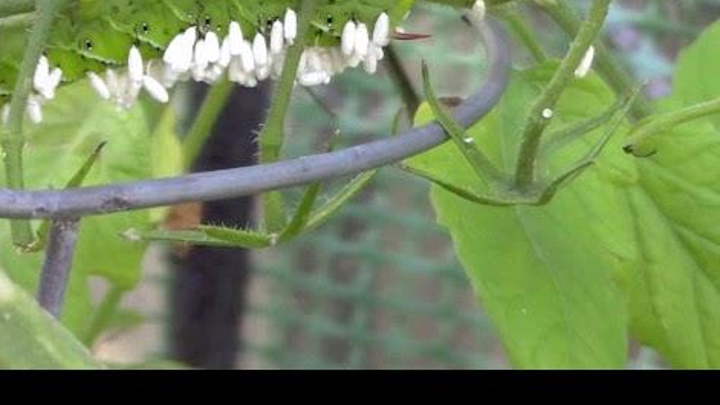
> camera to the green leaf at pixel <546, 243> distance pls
roughly 258 millimetres
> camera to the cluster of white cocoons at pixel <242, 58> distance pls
roughly 241 millimetres
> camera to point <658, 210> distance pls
roughly 266 millimetres
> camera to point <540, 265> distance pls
roughly 257 millimetres
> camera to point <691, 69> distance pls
roughly 274 millimetres
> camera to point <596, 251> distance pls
roughly 260 millimetres
